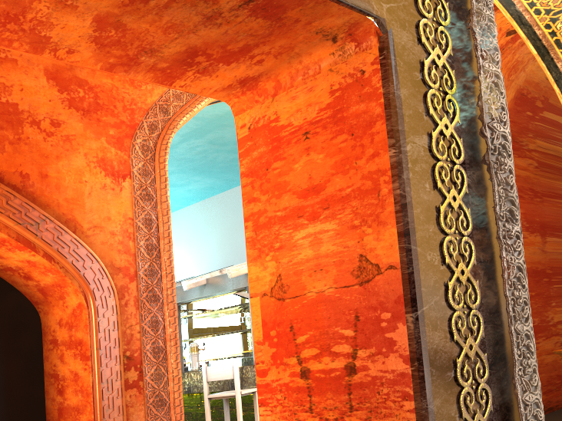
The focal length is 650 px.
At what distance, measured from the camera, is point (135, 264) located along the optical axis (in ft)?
18.0

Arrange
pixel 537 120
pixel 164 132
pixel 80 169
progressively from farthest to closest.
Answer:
pixel 537 120 > pixel 164 132 > pixel 80 169

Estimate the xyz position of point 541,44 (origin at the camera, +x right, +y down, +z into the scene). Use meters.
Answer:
(2.46, -1.62, 6.13)

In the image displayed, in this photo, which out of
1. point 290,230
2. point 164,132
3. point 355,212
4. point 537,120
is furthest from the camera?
point 537,120

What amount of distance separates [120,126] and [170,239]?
0.98 meters

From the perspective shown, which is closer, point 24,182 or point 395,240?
point 395,240

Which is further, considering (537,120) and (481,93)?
(537,120)

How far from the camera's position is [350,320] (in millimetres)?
2917

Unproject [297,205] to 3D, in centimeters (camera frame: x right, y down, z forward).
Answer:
(8, -2, 326)

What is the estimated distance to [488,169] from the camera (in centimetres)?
307

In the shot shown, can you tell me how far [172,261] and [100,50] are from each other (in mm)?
2723

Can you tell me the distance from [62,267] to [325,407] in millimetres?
2814

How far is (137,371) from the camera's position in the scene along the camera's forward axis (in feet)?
17.4

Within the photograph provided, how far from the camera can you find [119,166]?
18.4 ft

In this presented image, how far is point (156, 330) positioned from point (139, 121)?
1.72m

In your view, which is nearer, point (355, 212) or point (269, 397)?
point (355, 212)

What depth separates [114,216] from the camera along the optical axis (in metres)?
5.48

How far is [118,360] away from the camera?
5181 mm

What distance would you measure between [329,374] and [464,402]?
0.64 m

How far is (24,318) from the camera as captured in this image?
5710mm

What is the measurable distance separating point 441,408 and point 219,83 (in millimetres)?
1955

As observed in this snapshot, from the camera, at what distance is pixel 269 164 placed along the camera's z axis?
11.3 feet

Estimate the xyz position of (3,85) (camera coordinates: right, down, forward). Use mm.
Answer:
(-1912, -854, 5212)
